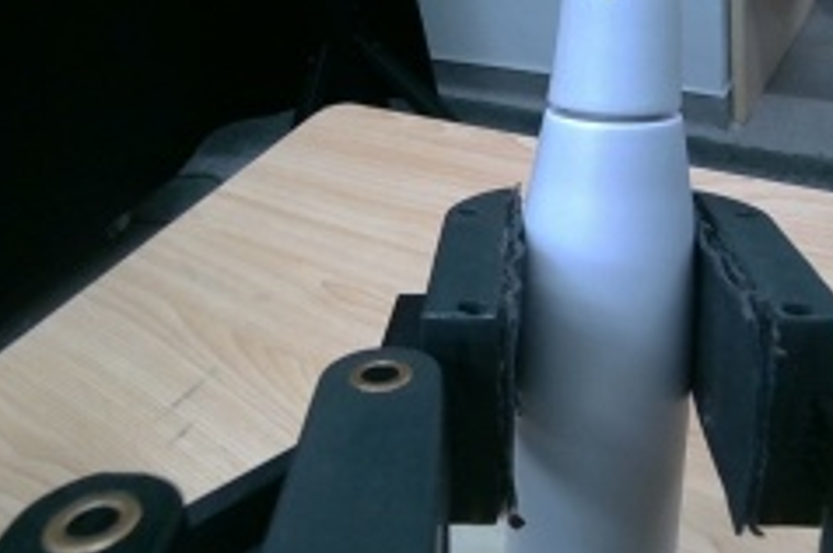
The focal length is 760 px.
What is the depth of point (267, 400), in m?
0.402
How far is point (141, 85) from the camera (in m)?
1.238
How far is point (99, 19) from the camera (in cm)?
114.9
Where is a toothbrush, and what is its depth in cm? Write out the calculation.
Pixel: (610, 243)
Endpoints: (522, 203), (690, 210)
Apparent span = √((690 - 522)² + (210 - 203)²) = 168 px
Physical span ≈ 2.1 cm
Depth = focal length · physical span / apparent span = 760 · 2.1 / 168 = 9.5 cm
